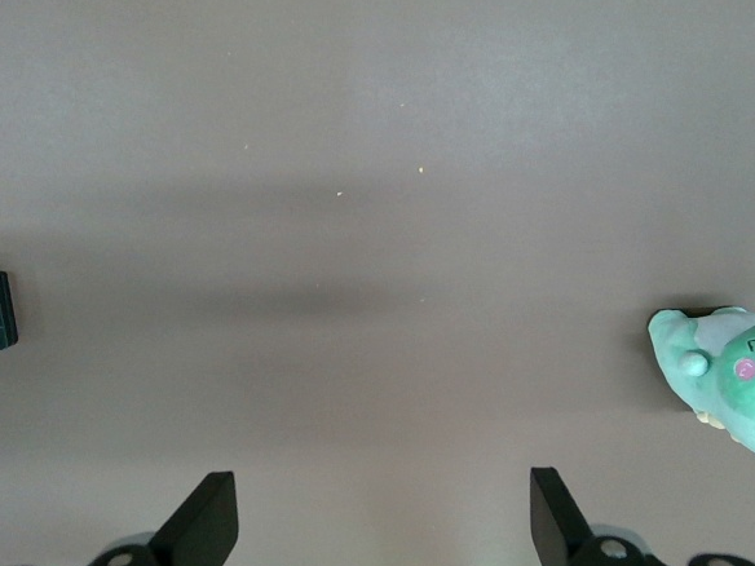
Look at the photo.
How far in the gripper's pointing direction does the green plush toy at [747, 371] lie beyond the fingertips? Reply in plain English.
About 222 millimeters, forward only.
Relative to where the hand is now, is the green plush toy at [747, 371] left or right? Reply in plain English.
Going by the photo, right.
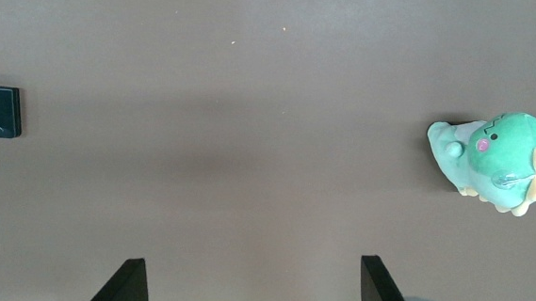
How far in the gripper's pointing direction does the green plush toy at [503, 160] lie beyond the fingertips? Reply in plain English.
About 279 millimeters, forward only.
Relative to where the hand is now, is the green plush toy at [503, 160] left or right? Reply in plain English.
Going by the photo, right.
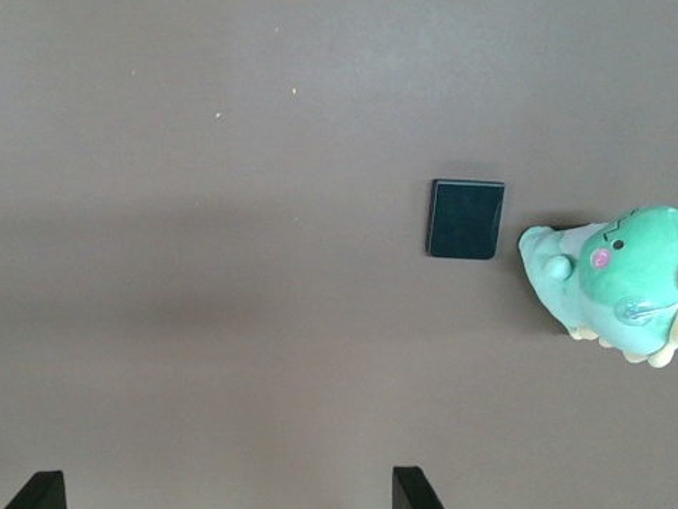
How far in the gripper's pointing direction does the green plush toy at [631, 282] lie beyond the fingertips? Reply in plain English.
About 276 millimeters, forward only.
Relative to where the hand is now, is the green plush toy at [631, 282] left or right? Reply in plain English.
Going by the photo, right.
